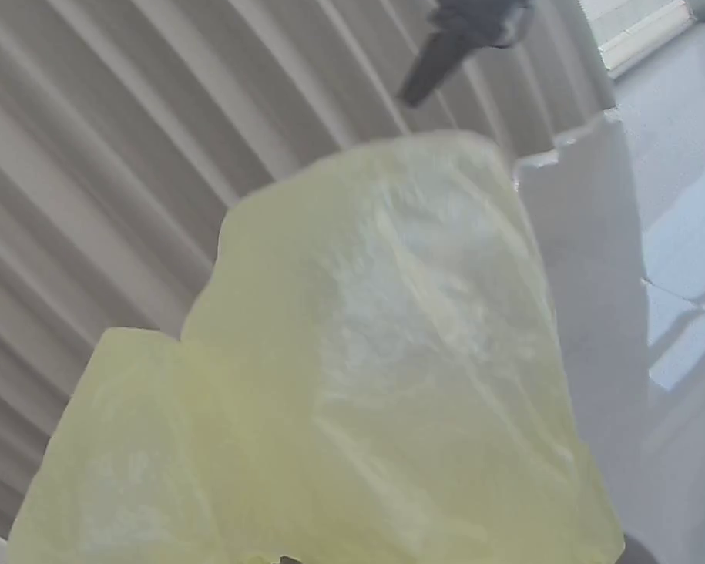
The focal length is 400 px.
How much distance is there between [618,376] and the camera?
0.791 metres

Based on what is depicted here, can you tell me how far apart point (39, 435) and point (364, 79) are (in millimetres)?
1688

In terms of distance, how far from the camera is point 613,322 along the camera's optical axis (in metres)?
0.896

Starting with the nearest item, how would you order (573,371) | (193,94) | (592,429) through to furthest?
1. (592,429)
2. (573,371)
3. (193,94)

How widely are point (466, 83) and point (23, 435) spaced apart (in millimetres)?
2063

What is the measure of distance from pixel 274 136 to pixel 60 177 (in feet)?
2.210

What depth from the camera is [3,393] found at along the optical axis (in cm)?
104.0

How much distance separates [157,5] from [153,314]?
3.078 feet

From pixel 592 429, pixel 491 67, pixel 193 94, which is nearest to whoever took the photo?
pixel 592 429

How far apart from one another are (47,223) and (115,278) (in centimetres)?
28.1

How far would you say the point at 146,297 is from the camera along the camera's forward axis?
3.882ft

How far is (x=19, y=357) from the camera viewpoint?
107.3cm

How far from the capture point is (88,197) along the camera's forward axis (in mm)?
1072

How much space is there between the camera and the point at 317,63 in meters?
1.167

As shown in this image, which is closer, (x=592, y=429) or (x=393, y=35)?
(x=592, y=429)

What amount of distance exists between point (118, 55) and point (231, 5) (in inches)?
13.66

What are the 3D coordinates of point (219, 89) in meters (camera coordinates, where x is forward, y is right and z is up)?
(1.084, -0.358, 0.570)

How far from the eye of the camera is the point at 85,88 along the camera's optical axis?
95.9 centimetres

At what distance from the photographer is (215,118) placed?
111.3 centimetres

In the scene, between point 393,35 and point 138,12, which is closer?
point 138,12

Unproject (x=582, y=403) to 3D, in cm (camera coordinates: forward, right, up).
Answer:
(79.1, 49.7, -23.4)

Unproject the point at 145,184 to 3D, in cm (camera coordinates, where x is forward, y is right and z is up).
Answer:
(111.0, -61.0, 31.8)
